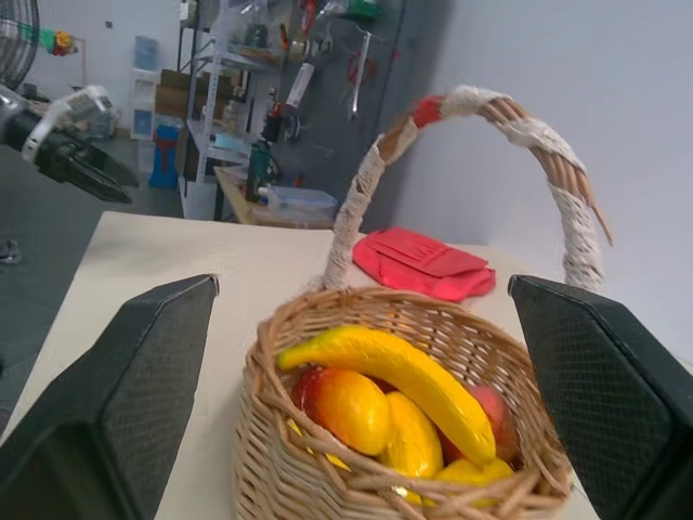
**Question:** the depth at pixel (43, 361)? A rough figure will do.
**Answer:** 13 in

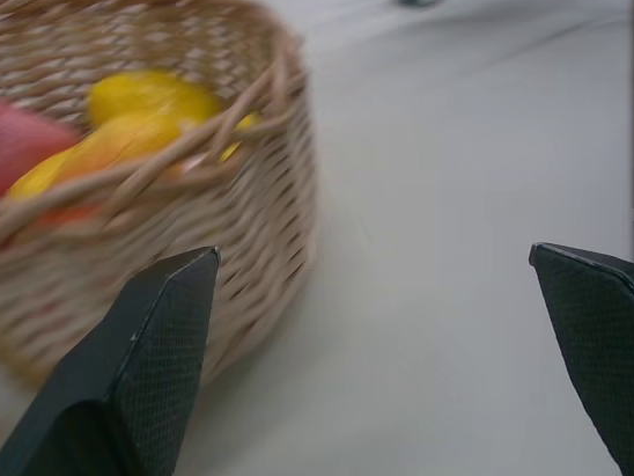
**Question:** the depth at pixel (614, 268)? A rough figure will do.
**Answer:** 3 in

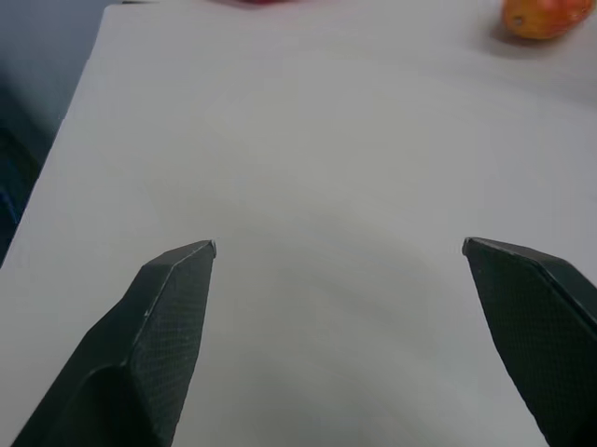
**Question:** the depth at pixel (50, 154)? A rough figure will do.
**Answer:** 10 in

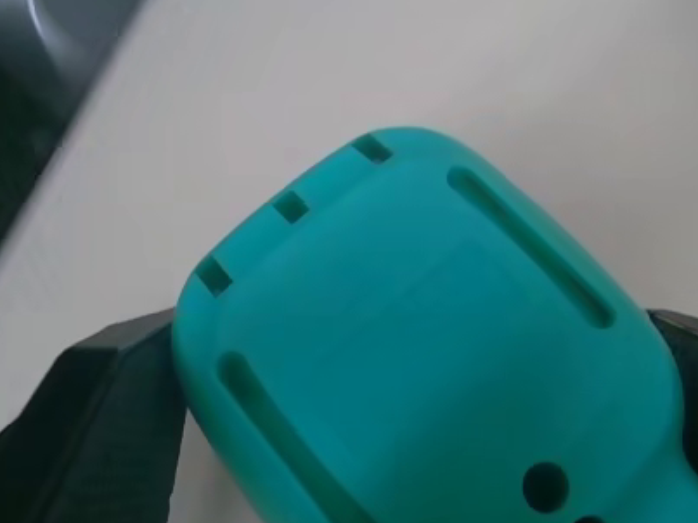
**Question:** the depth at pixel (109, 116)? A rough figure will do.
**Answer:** 7 in

